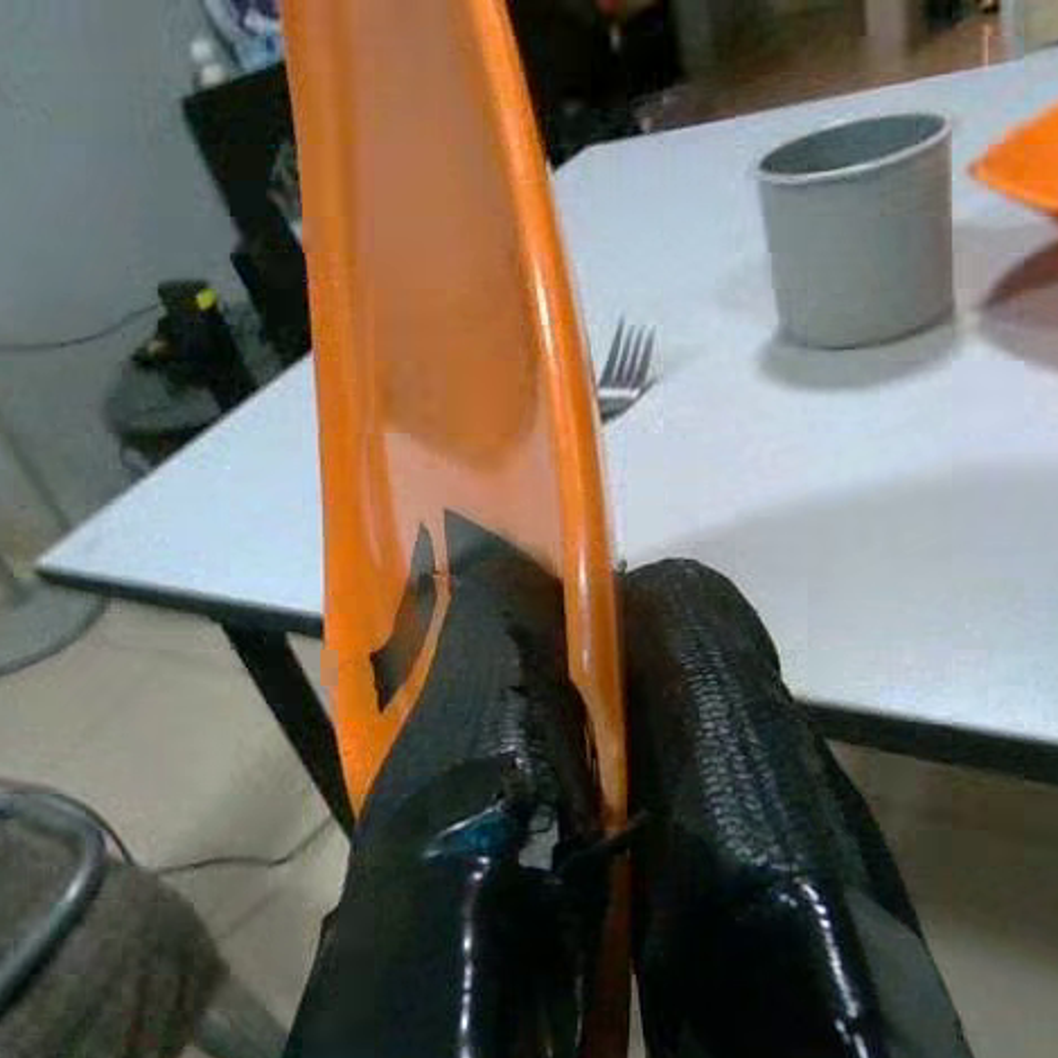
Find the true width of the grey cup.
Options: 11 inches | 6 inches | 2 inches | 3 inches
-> 3 inches
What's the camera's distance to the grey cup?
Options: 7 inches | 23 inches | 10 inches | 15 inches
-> 15 inches
